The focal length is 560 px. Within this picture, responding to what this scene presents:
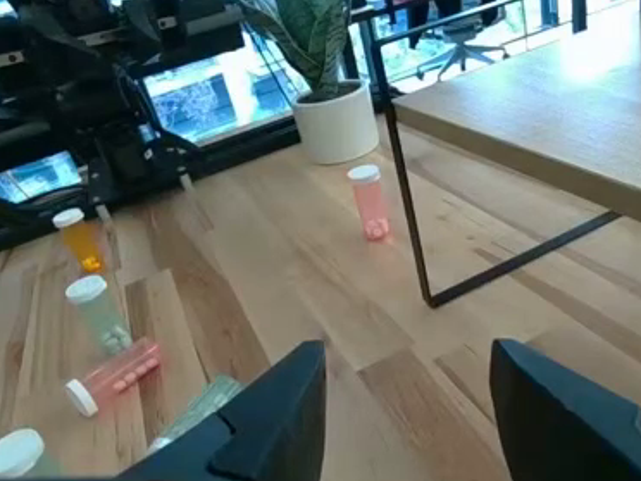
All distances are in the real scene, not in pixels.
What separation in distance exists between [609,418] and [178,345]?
38.8 centimetres

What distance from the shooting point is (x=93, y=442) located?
354 millimetres

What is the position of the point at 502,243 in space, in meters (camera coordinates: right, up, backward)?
(0.144, -0.003, -0.432)

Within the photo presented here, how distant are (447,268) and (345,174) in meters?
0.25

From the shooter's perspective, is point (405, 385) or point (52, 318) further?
point (52, 318)

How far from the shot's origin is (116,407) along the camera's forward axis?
379 mm

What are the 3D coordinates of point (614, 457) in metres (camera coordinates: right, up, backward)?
(0.033, -0.025, -0.060)

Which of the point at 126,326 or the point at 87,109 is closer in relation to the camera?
the point at 126,326

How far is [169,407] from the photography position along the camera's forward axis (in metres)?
0.36

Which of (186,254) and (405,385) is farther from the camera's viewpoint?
(186,254)

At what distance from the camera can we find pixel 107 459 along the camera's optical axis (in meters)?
0.34

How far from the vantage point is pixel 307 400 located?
0.269ft

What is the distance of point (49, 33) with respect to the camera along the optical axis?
1.678 ft

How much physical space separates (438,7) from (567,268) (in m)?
2.78

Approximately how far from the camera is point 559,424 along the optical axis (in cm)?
7.3

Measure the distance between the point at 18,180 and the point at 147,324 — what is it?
0.72m

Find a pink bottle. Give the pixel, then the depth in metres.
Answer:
(119,374), 0.391 metres

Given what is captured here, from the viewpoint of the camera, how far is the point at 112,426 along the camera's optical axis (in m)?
0.36
